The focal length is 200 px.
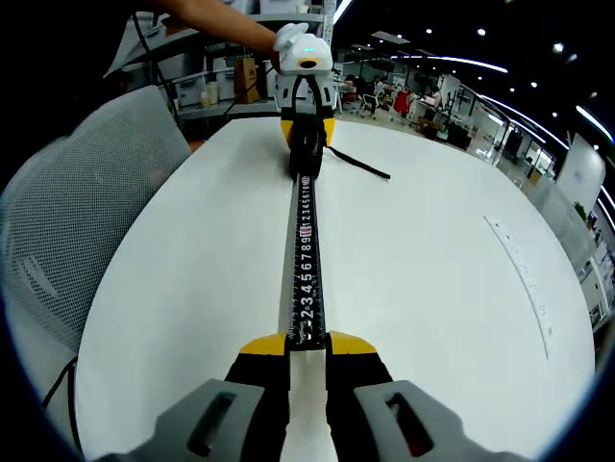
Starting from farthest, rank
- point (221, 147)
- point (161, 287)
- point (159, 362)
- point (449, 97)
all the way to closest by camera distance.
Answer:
point (449, 97)
point (221, 147)
point (161, 287)
point (159, 362)

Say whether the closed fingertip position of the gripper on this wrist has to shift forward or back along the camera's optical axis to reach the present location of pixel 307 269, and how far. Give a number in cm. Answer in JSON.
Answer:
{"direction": "forward", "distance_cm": 3.7}

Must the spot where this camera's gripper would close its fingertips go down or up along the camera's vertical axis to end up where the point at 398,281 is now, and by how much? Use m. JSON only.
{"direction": "up", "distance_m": 0.020}

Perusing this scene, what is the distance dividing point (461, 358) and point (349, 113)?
4627 millimetres

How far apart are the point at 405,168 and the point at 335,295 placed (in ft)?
1.078

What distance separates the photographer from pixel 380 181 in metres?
0.314

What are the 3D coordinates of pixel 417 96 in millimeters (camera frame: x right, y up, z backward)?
(2585, 3449, -3543)

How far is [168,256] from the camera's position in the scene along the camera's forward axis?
176mm

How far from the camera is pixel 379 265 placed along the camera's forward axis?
19.5cm

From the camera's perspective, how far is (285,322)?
14.8 cm

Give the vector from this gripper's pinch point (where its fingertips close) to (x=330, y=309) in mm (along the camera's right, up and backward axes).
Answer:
(11, 4, -34)

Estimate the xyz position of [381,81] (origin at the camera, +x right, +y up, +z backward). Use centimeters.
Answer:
(188.0, 417.7, -396.1)

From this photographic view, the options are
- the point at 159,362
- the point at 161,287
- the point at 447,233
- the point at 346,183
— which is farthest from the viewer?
the point at 346,183

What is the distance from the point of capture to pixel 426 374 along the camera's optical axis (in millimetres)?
119

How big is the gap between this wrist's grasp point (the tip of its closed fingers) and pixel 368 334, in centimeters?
4.9

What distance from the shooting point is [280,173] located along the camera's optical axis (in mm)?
300

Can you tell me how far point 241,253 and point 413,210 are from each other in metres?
0.238

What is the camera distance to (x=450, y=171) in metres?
0.417

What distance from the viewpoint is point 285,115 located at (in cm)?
27.7

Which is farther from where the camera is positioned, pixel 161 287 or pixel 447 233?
pixel 447 233

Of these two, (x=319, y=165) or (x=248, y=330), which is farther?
(x=319, y=165)

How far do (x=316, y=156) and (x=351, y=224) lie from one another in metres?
0.107

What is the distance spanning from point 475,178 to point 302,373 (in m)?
0.642

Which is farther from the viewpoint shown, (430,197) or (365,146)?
(365,146)

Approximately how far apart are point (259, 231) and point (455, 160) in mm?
663

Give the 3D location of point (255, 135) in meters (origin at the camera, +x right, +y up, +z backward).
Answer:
(-0.133, 0.246, -0.426)

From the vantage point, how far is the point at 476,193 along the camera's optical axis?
0.358 meters
